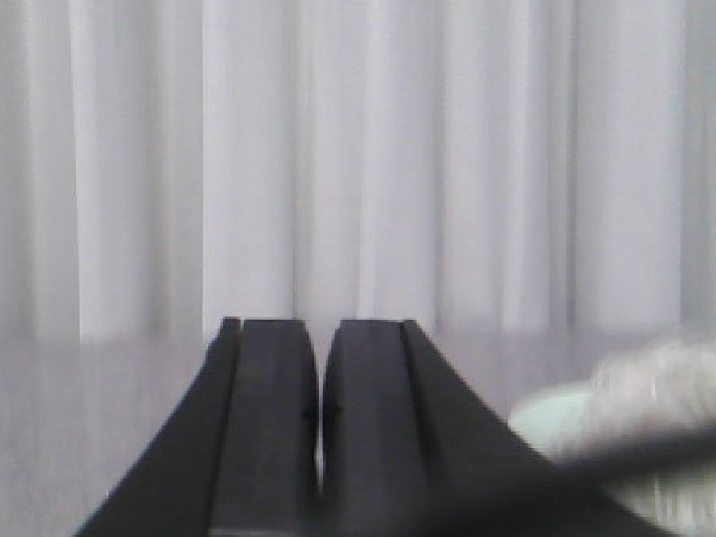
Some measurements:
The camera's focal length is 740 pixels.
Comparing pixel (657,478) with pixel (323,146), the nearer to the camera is pixel (657,478).
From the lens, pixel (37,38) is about seventy-two centimetres away.
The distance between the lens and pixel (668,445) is ten centimetres.
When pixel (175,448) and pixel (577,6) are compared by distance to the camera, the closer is pixel (175,448).
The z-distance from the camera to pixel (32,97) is seventy-four centimetres.
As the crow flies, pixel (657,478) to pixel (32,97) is seventy-seven centimetres.
